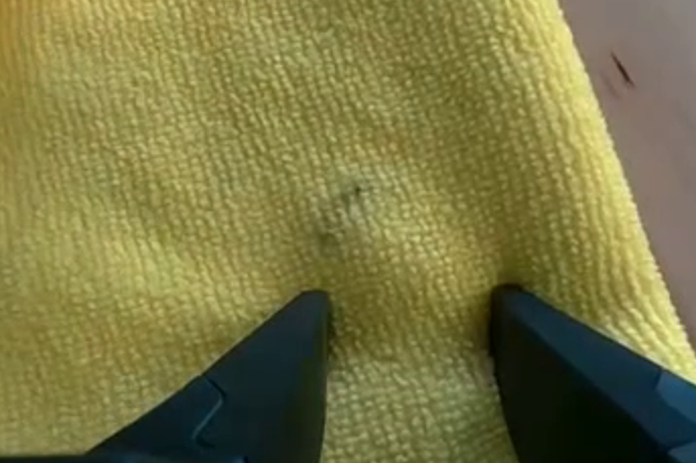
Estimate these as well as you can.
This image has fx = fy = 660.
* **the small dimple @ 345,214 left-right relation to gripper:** left
